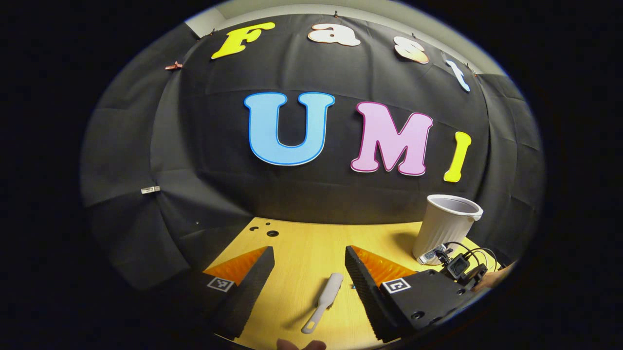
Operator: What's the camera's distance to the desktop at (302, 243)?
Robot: Around 564 mm
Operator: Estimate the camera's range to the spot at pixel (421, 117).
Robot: Around 426 mm
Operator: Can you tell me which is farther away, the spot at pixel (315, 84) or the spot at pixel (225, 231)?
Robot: The spot at pixel (225, 231)
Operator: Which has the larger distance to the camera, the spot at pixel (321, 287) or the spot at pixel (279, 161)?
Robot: The spot at pixel (279, 161)
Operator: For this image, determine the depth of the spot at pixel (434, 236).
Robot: Around 348 mm
